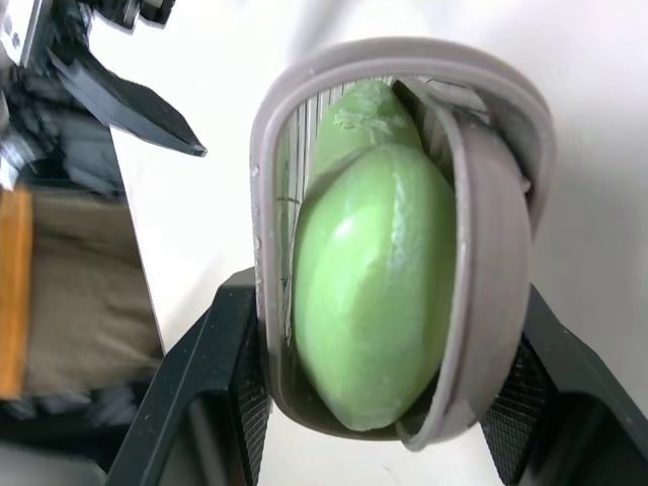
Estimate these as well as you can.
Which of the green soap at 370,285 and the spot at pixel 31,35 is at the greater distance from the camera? the spot at pixel 31,35
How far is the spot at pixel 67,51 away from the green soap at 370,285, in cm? 15.8 cm
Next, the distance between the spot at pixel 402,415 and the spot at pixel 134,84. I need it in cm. 15.6 cm
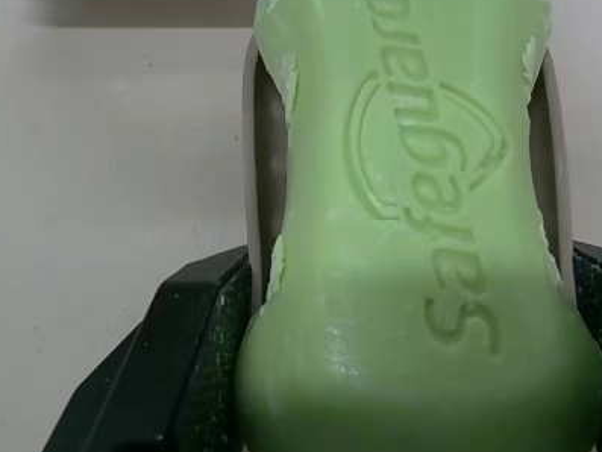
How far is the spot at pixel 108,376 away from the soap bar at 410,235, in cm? 3.9 cm
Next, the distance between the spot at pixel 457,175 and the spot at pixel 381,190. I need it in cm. 1.0 cm
